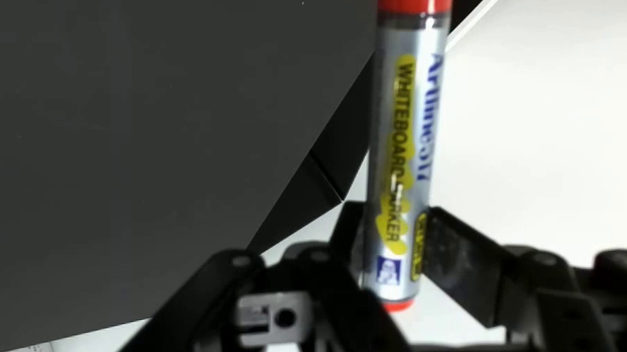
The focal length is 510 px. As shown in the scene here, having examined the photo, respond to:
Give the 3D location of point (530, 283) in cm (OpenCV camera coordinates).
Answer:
(4.7, 2.3, 11.2)

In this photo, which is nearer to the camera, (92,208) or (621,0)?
(92,208)

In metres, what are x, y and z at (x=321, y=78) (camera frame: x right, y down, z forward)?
(0.009, -0.109, 0.572)

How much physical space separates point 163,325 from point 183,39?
37.9 cm

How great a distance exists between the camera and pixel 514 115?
3.879ft

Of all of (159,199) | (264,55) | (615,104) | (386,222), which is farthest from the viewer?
(615,104)

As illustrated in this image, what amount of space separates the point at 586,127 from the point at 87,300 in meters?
1.03

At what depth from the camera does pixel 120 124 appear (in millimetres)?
476

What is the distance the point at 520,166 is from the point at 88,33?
98.9cm

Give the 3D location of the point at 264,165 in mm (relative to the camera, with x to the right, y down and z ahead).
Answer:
(-62, -13, 644)

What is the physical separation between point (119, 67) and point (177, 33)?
0.186ft

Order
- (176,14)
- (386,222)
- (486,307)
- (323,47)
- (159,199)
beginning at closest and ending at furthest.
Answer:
(486,307)
(386,222)
(176,14)
(323,47)
(159,199)

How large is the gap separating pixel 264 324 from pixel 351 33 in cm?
47.3

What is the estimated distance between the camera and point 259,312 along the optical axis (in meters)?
0.11

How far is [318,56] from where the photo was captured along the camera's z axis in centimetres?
54.2

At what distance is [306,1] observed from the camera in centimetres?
47.8

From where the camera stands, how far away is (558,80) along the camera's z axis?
3.846 feet

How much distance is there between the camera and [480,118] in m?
1.21

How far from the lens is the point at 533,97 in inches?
46.42

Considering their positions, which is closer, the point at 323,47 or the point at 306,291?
the point at 306,291

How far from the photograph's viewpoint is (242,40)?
1.553ft

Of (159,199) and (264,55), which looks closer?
(264,55)

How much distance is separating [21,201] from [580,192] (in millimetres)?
1037
